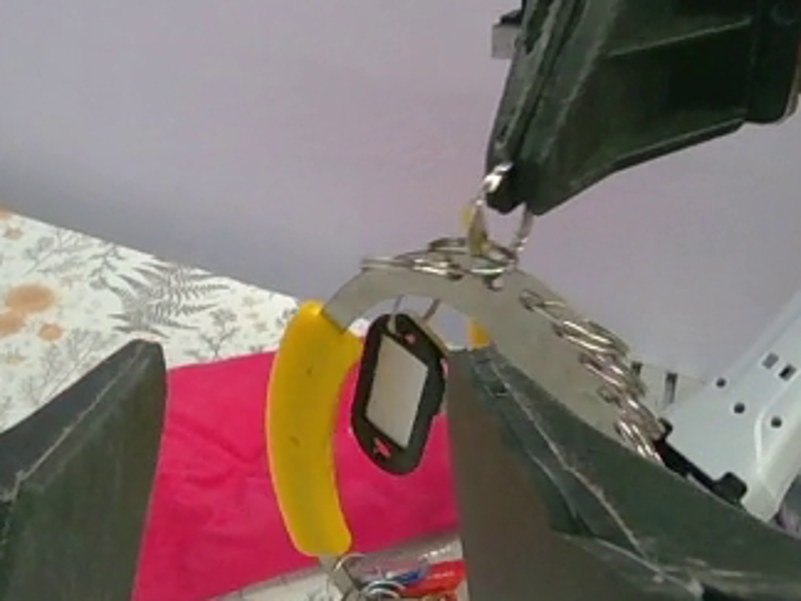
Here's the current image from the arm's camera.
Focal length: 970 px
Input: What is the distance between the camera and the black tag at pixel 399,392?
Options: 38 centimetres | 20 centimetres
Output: 20 centimetres
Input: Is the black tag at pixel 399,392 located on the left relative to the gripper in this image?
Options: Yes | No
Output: No
